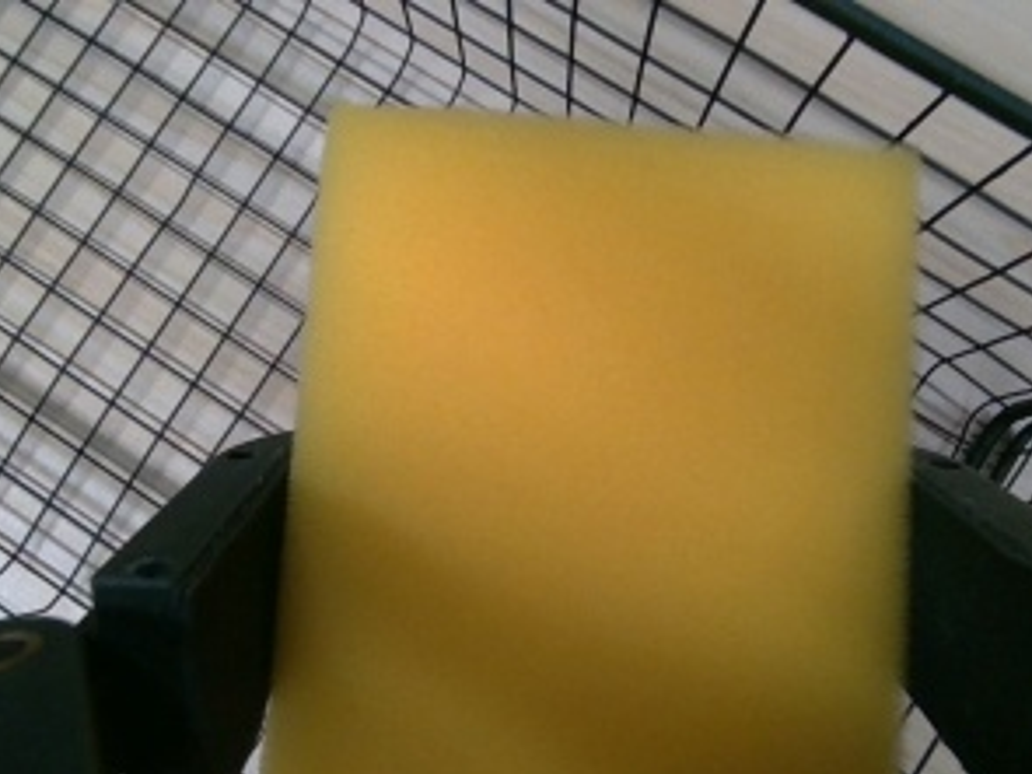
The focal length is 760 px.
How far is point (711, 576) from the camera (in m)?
0.080
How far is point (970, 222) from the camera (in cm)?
16.2
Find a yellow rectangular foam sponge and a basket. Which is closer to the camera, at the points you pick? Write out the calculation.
Yellow rectangular foam sponge: at (589, 618), depth: about 8.0 cm
Basket: at (43, 159), depth: about 17.1 cm
Compare the depths: 8.0 < 17.1
Closer: yellow rectangular foam sponge
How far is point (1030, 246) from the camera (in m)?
0.160
